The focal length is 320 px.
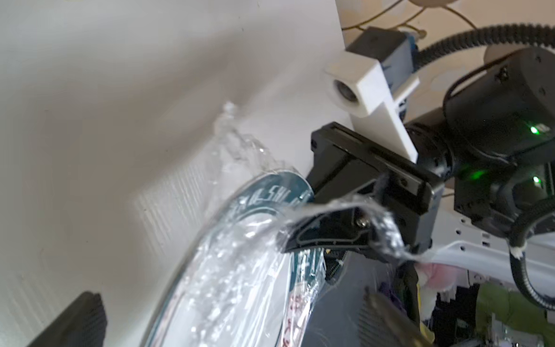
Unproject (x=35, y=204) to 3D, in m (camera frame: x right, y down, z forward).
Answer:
(-0.165, 0.020, 0.199)

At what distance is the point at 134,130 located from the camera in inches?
10.14

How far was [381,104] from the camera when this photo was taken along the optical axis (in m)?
0.217

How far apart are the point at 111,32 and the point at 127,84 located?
41mm

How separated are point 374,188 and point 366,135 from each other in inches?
1.73

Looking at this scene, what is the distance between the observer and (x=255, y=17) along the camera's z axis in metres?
0.392

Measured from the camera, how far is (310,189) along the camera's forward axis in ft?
0.751

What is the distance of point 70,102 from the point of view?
8.31 inches

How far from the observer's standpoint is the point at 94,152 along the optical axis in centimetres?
23.0

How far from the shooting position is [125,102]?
0.248 metres

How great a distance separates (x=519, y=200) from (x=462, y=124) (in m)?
0.083

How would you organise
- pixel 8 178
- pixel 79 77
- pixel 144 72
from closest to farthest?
pixel 8 178 < pixel 79 77 < pixel 144 72

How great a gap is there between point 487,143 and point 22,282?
343 millimetres

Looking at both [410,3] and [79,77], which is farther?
[410,3]

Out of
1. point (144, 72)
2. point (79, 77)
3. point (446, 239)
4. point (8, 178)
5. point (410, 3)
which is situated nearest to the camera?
point (8, 178)

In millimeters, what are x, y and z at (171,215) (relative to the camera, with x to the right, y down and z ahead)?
(-101, 36, 296)

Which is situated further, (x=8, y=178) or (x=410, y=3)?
(x=410, y=3)

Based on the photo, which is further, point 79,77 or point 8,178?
point 79,77

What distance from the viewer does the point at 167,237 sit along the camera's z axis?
0.294 metres

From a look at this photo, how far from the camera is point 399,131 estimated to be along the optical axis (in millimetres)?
230

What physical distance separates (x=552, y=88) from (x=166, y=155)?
0.295 metres

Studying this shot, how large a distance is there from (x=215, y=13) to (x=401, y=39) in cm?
21.2

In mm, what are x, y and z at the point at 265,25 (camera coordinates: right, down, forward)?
(-17, -189, 412)
